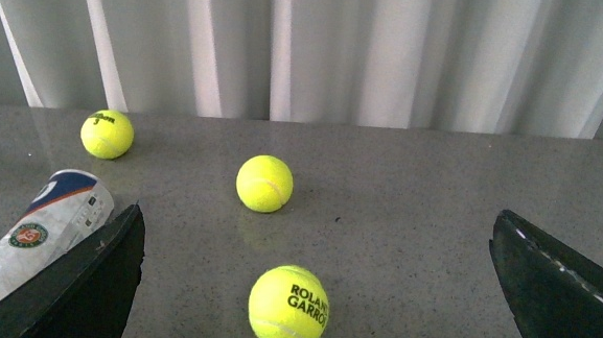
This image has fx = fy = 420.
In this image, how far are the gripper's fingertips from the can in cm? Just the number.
36.5
